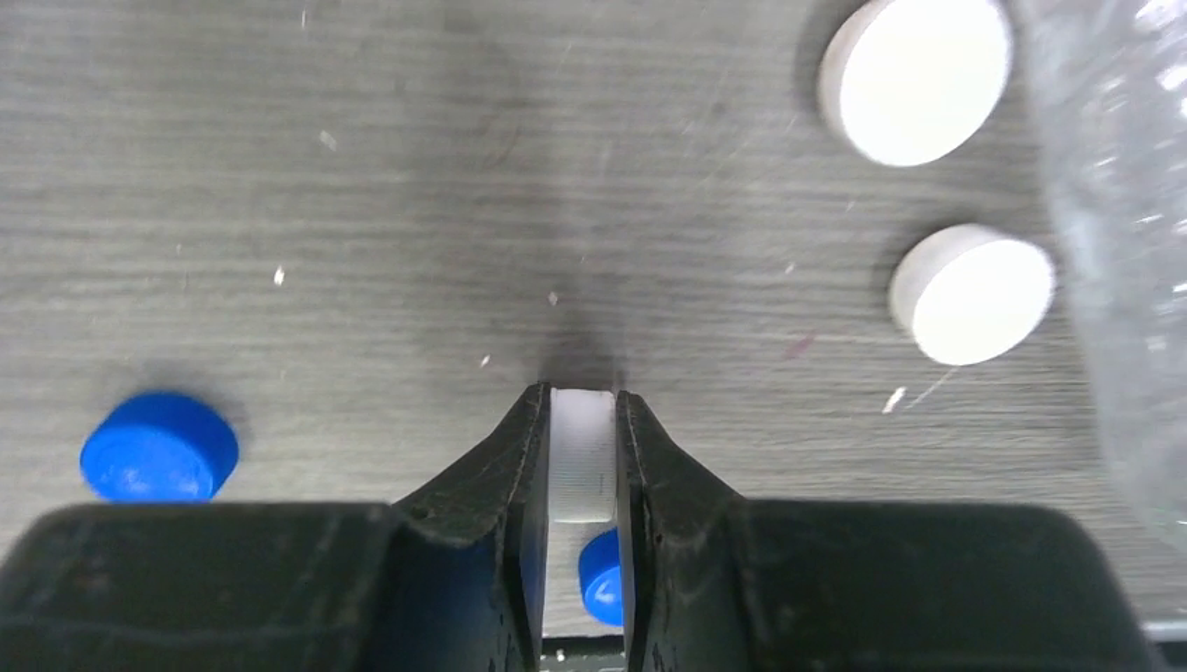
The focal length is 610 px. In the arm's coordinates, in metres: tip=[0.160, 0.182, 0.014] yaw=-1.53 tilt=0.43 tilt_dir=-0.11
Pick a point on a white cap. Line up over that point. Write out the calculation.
White cap: pixel (583, 455)
Spot straight below the gripper: (584, 404)
Gap right in the image ≈ -0.001 m
Gap up in the image ≈ -0.014 m
Image right, in the arm's axes = (cos(yaw), sin(yaw)) = (cos(-1.53), sin(-1.53)) = (0.041, -0.999)
Image up, in the arm's axes = (-sin(yaw), cos(yaw)) = (0.999, 0.041)
Move = gap right × image right + gap up × image up = -0.001 × (0.041, -0.999) + (-0.014) × (0.999, 0.041) = (-0.014, 0.000) m
Goal = tip + move = (0.160, 0.182) + (-0.014, 0.000) = (0.146, 0.182) m
Distance to move = √((-0.014)² + 0.000²) = 0.014 m
Lined up before the move (within 0.02 m)? 0.014 < 0.02, so yes
